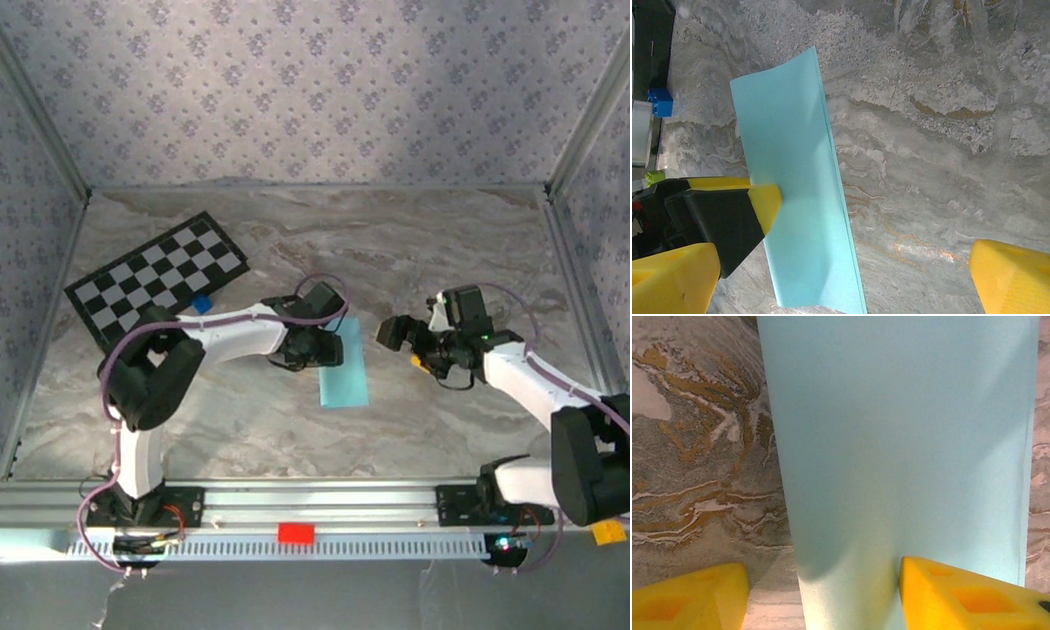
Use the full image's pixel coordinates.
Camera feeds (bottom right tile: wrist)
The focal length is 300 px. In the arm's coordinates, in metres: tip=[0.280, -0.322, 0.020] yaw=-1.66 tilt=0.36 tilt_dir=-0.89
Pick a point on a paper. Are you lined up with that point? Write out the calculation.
Paper: pixel (896, 430)
Going straight down, the gripper lands at: (817, 570)
Error right in the image ≈ 0.025 m
Error up in the image ≈ 0.043 m
Image right, in the arm's axes = (cos(yaw), sin(yaw)) = (cos(-1.66), sin(-1.66)) = (-0.089, -0.996)
Image up, in the arm's axes = (-sin(yaw), cos(yaw)) = (0.996, -0.089)
Move = error right · image right + error up · image up = 0.025 · (-0.089, -0.996) + 0.043 · (0.996, -0.089) = (0.041, -0.029) m
New position = tip + move = (0.280, -0.322) + (0.041, -0.029) = (0.321, -0.351) m
Length of the move = √(0.041² + (-0.029)²) = 0.050 m
Lined up (within 0.02 m)? 0.050 ≥ 0.02, so no
